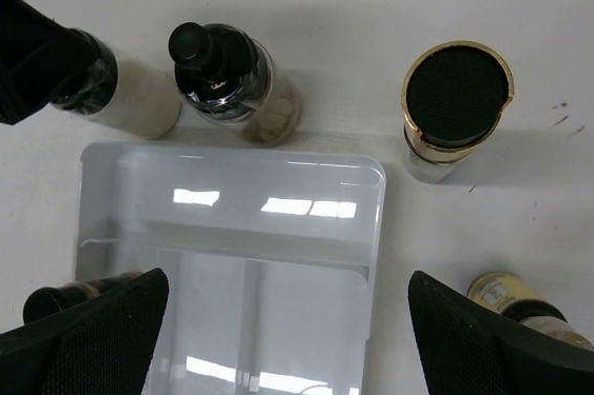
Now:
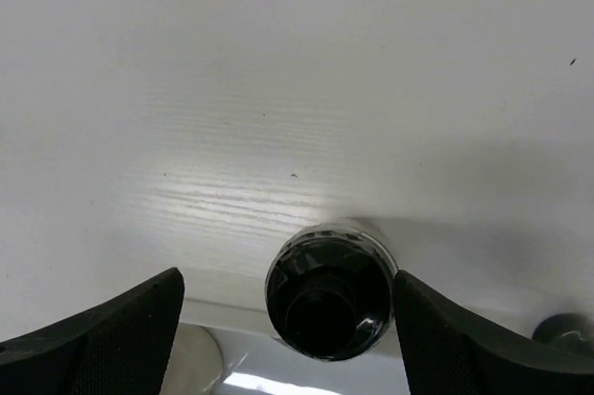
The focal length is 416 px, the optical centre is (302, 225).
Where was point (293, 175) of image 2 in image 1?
hidden
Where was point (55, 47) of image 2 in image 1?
out of view
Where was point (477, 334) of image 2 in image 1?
on the gripper
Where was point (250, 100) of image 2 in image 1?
out of view
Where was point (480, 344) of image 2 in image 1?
on the gripper
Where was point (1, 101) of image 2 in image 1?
hidden
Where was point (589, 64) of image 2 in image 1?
out of view
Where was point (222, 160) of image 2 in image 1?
hidden
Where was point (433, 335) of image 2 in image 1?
on the gripper
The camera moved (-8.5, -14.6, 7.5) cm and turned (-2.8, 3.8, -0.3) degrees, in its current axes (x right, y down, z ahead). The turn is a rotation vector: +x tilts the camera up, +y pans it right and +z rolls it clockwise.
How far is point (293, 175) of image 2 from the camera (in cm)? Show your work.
Match in image 1: hidden, so can't triangulate
Estimated depth ~ 28.5 cm
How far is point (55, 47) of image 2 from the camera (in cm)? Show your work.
Match in image 1: out of view, so can't triangulate
Estimated depth ~ 31.3 cm
